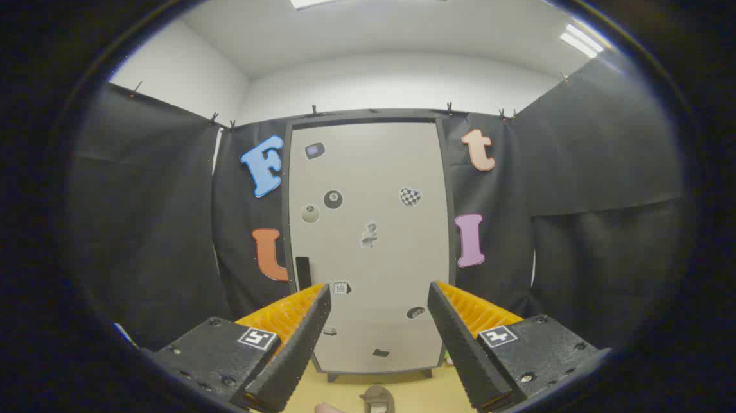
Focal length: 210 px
The door located at (367, 240) — depth?
about 391mm
The spot at pixel (271, 327) nearer to the lens than the spot at pixel (285, 68)?
yes
Between the spot at pixel (265, 319) and the spot at pixel (315, 233), which is at greater depth?
the spot at pixel (315, 233)
Find the real distance, not the image one, between the spot at pixel (271, 327) and the door located at (367, 240).
about 315mm
Depth of the spot at pixel (344, 162) from the viewer?
about 400mm
